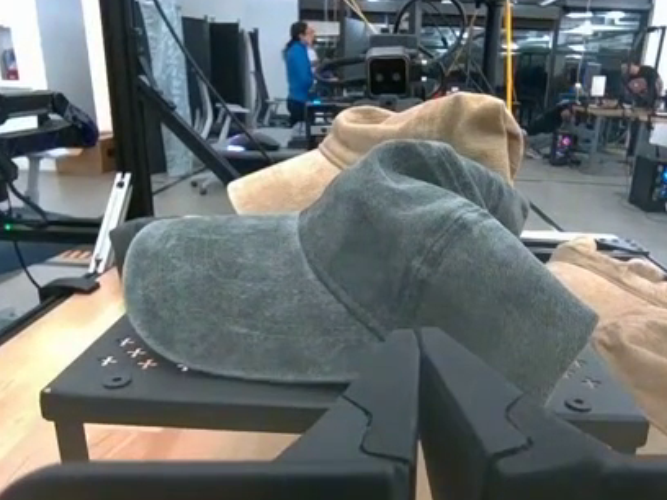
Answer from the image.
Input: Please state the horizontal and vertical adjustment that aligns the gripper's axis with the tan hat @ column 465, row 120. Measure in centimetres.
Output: Shift 4.5 centimetres right and 2.4 centimetres up.
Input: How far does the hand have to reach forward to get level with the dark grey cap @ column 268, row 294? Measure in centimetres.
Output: Approximately 9.8 centimetres.
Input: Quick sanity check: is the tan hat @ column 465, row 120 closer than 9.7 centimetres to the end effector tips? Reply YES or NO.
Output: NO.
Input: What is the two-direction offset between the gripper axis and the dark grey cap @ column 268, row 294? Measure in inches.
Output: Shift 2.0 inches left and 1.3 inches down.
